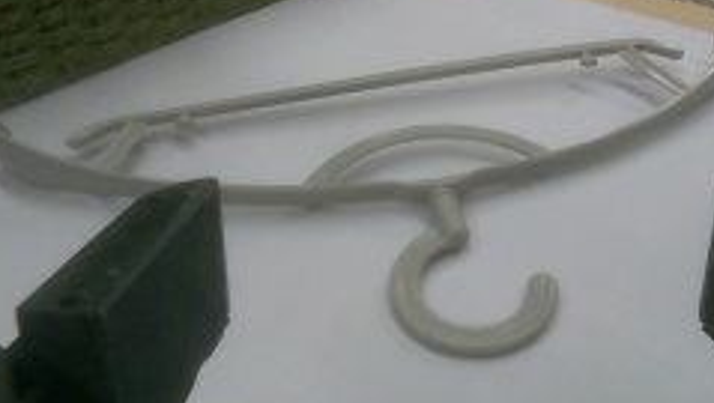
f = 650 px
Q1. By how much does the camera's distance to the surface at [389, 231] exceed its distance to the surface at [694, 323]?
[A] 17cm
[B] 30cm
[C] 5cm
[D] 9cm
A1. [C]

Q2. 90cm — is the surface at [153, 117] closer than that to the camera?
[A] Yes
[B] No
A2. [A]

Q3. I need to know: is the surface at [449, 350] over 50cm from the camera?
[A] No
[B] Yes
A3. [A]

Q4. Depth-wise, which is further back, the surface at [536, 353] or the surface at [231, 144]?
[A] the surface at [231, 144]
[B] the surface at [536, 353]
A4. [A]

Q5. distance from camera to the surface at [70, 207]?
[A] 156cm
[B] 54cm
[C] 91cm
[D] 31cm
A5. [D]

